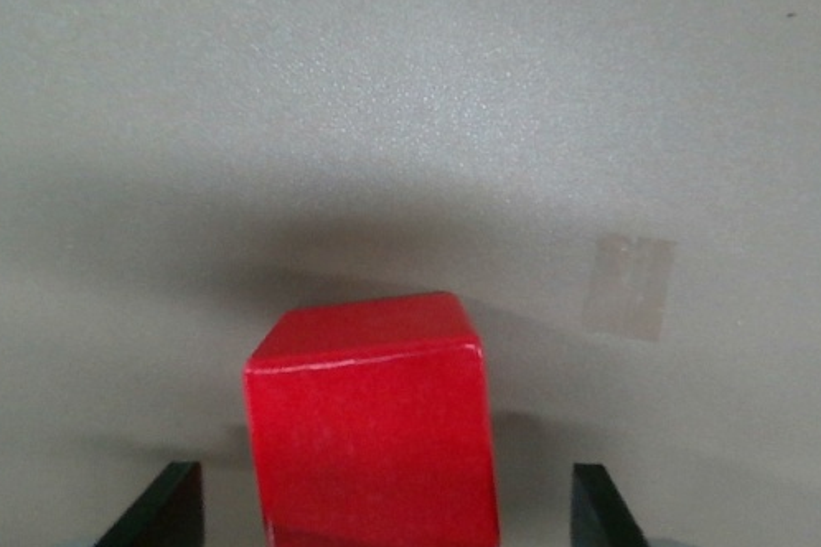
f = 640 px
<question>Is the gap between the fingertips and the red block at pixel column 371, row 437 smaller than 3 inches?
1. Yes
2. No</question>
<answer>1</answer>
